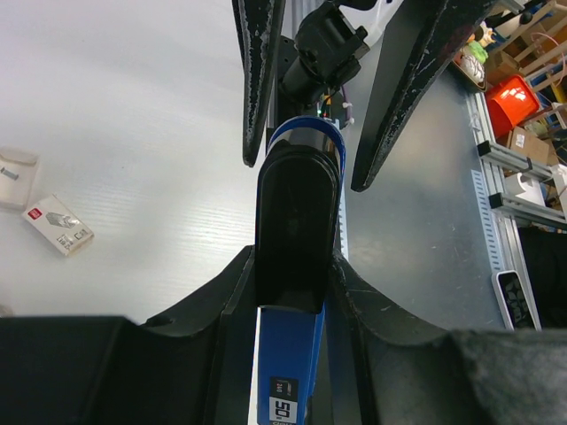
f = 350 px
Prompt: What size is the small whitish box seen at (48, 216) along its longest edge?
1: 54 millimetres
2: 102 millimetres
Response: 1

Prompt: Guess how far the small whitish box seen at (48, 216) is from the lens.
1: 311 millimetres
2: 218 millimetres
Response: 1

